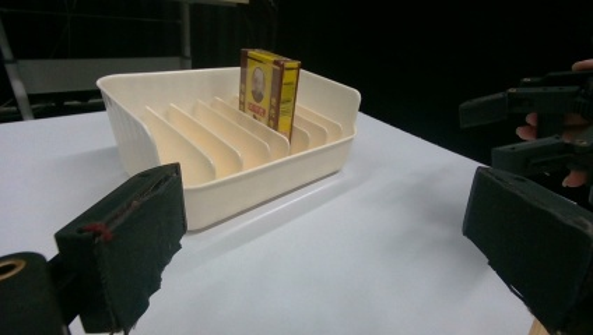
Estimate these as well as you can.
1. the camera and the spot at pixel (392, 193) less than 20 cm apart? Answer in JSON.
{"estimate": false}
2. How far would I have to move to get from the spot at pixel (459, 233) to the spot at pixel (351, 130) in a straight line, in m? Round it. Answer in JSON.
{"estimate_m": 0.15}
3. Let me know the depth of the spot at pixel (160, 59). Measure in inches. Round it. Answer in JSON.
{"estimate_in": 68}
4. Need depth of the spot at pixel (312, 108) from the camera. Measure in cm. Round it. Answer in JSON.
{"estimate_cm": 38}
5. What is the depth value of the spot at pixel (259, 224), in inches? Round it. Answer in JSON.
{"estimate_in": 11}
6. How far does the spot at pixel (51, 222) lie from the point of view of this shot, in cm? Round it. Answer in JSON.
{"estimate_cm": 23}
